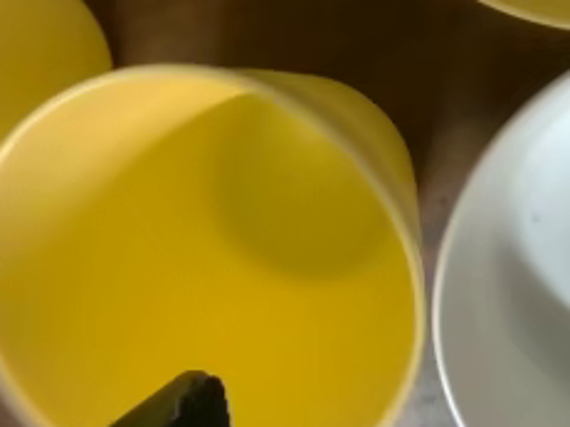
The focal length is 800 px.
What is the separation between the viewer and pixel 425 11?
19.3 cm

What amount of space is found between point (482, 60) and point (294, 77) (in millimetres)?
46

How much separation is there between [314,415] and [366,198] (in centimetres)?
7.0

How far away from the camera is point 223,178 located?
0.712ft

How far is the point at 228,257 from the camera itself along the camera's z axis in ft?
0.713

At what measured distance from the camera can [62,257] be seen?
6.42 inches

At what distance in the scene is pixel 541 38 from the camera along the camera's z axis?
187mm

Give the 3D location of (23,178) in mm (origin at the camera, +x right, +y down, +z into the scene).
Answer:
(-44, -6, 147)

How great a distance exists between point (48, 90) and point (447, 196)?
0.097 m

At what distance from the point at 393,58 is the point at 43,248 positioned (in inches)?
3.66

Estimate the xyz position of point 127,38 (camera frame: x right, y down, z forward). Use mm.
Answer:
(-40, -46, 216)

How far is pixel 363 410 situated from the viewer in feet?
0.473

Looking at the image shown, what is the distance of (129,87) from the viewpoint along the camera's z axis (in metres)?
0.138

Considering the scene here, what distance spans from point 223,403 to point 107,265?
0.090 m

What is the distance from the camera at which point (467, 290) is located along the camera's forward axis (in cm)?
17.8

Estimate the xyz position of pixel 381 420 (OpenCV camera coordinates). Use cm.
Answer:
(1.6, 3.4, 13.4)

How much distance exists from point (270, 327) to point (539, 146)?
7.9cm

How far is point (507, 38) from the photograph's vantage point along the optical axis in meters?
0.189
